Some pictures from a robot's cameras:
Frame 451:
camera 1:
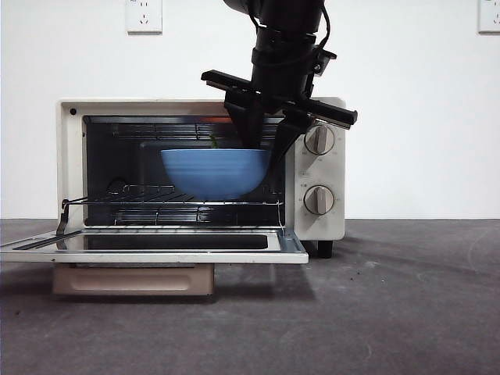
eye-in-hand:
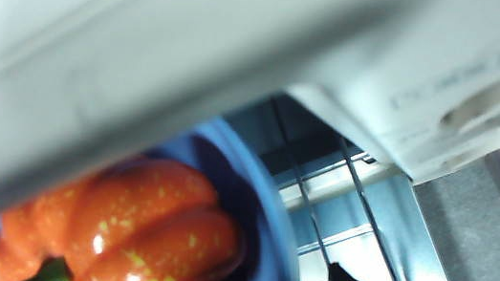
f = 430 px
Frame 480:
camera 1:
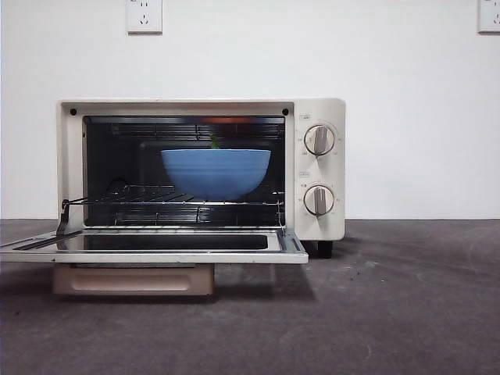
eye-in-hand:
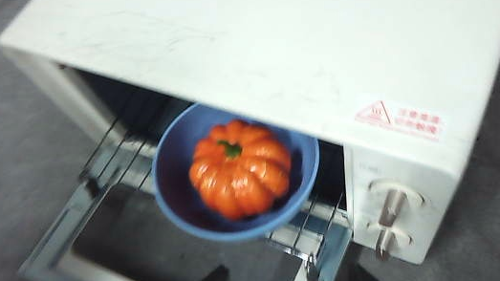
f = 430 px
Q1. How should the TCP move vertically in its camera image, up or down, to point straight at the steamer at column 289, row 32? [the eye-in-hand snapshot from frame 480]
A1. up

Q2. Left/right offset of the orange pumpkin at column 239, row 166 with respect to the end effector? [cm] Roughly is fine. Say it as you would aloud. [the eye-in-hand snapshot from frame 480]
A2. four centimetres to the left

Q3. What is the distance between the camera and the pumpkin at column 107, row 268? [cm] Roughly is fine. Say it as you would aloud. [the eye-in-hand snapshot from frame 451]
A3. eleven centimetres

